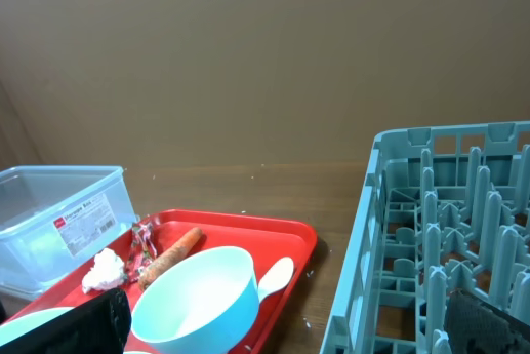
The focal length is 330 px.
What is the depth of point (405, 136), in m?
0.439
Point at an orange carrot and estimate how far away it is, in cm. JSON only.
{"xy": [178, 250], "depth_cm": 41.6}
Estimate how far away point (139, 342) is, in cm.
32.7
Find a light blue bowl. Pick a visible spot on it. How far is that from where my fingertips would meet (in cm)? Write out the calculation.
Where the fingertips would meet: pixel (287, 306), depth ≈ 9.5 cm
Light blue bowl: pixel (196, 309), depth ≈ 34.4 cm
Ahead = object depth − fingertip depth = 34.4 − 9.5 = 24.9 cm
Right of the fingertips ≈ -9.5 cm
Down from the fingertips ≈ 9.5 cm
Distance = √(ahead² + right² + down²) = √(24.9² + (-9.5)² + 9.5²) = 28.3 cm
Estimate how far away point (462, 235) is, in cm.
36.2
